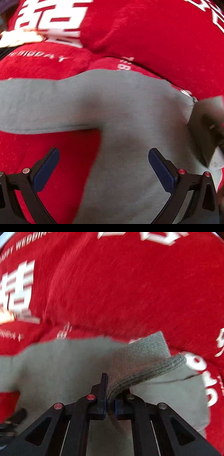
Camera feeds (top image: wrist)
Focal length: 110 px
Checking: how far is the spot at (72, 29) from my camera right now, in mm?
239
Say the depth of the spot at (31, 54). Measure in mm.
188
Taking depth into account, what's the distance between the spot at (54, 91) and the red cover located at (154, 34), in mm?
268
Tell me how far into the scene the red cover located at (154, 34) sits, measured from the camera. Measure in mm.
205
Does the spot at (54, 91) sit beyond the 280 mm mark from the camera? True or false?
False
